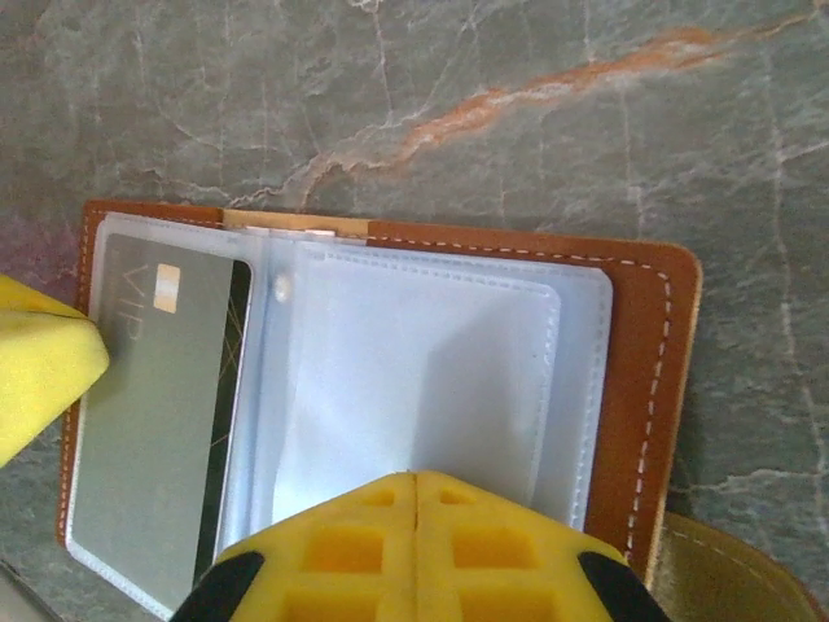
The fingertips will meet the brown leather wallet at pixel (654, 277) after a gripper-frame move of 0.03m to the right, 0.04m up and 0.00m back.
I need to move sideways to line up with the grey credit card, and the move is 0.06m to the left.
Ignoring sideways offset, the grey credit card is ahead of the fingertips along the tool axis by 0.03m.
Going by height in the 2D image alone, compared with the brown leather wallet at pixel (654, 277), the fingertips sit lower.
